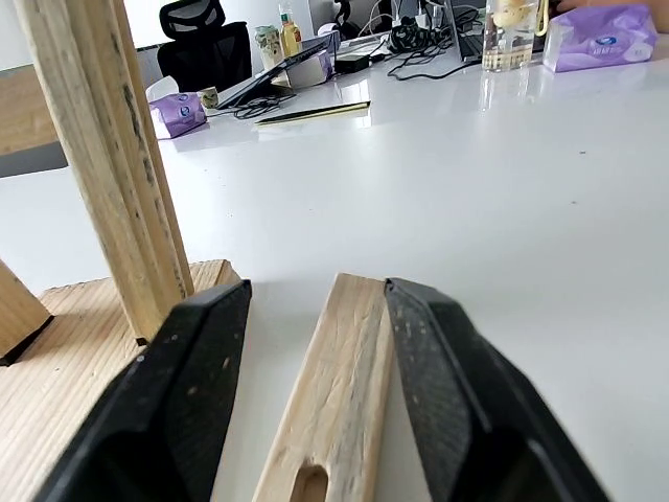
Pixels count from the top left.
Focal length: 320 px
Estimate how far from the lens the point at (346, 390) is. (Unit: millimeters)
123 mm.
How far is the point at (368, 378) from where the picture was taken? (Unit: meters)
0.13 m.
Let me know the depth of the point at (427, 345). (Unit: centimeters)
7 cm.
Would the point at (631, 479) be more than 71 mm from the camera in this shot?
Yes.
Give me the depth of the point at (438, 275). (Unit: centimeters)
19 cm.
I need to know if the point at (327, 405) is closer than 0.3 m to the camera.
Yes.
